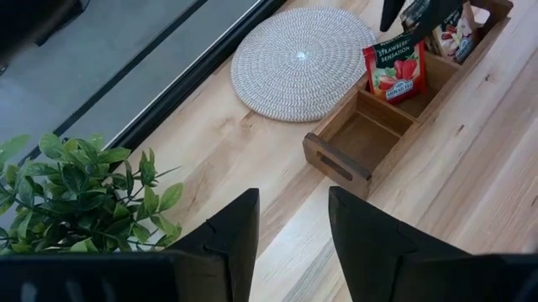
In camera terms, does the TCP go up or down to point at the plant near (x=81, y=210)? Answer in a sentence.
=> The gripper, to aim squarely at the plant near (x=81, y=210), must move in the image down.
In camera terms, does the TCP go up or down to point at the red strawberry tea packet near (x=395, y=58)? Answer in a sentence.
=> The gripper, to aim squarely at the red strawberry tea packet near (x=395, y=58), must move in the image up.
How big is the sideways gap from the hand to the red strawberry tea packet near (x=395, y=58), and which way? Measure in millimeters. Answer in a sentence.
=> In the left-right direction, the red strawberry tea packet near (x=395, y=58) is displaced from the claw by 116 millimeters right.
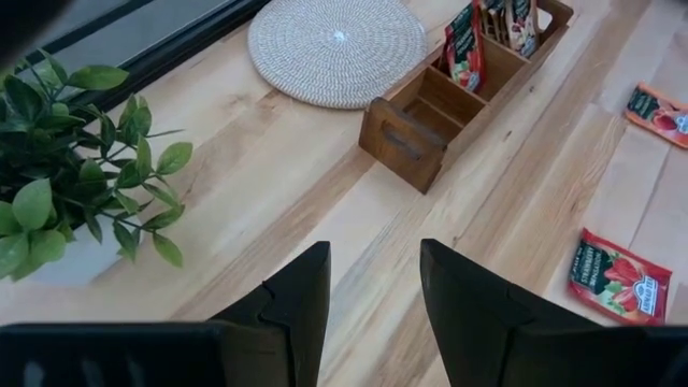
In camera terms, does the TCP go up or down to point at the red tea packet near (x=617, y=283)? Answer in a sentence.
=> The gripper, to aim squarely at the red tea packet near (x=617, y=283), must move in the image down.
In camera terms, does the TCP go up or down to point at the dark green label near (x=591, y=264)? Answer in a sentence.
=> The gripper, to aim squarely at the dark green label near (x=591, y=264), must move in the image down.
How big is the sideways gap from the hand to the plant near (x=68, y=181), and which way? Measure in millimeters. Answer in a sentence.
=> In the left-right direction, the plant near (x=68, y=181) is displaced from the claw by 164 millimeters left.
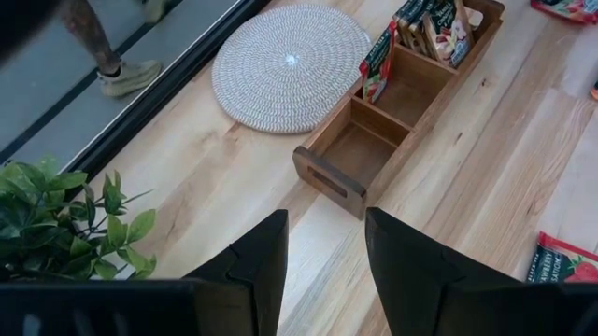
In camera terms, does the TCP go up or down to point at the red strawberry tea packet near (x=565, y=264)? Answer in a sentence.
=> The gripper, to aim squarely at the red strawberry tea packet near (x=565, y=264), must move in the image down.
In camera terms, does the TCP go up or down to point at the plant near (x=57, y=246)? Answer in a sentence.
=> The gripper, to aim squarely at the plant near (x=57, y=246), must move in the image down.
How big is the sideways gap from the hand to the plant near (x=57, y=246), and which way? Measure in millimeters. Answer in a sentence.
=> In the left-right direction, the plant near (x=57, y=246) is displaced from the claw by 181 millimeters left.
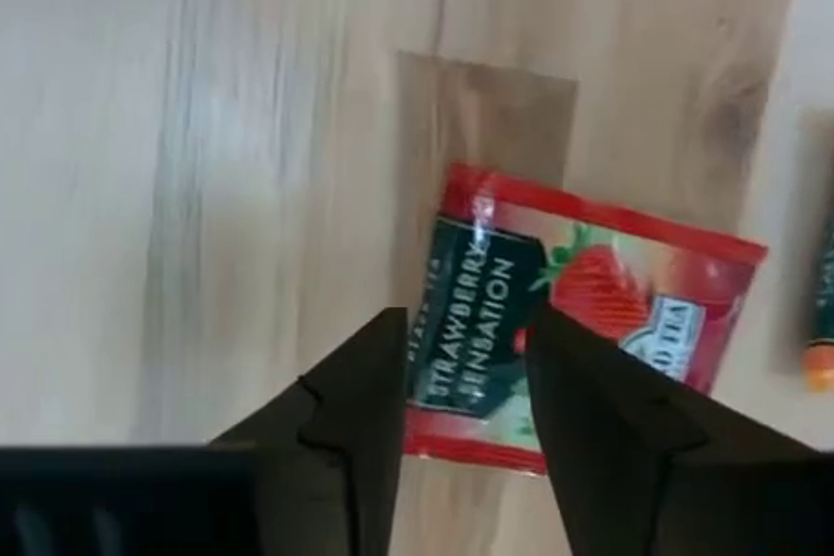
How big is the sideways gap from the hand to the red strawberry tea packet near (x=646, y=275), and which way? Measure in millimeters. Answer in a sentence.
=> In the left-right direction, the red strawberry tea packet near (x=646, y=275) is displaced from the claw by 41 millimeters right.
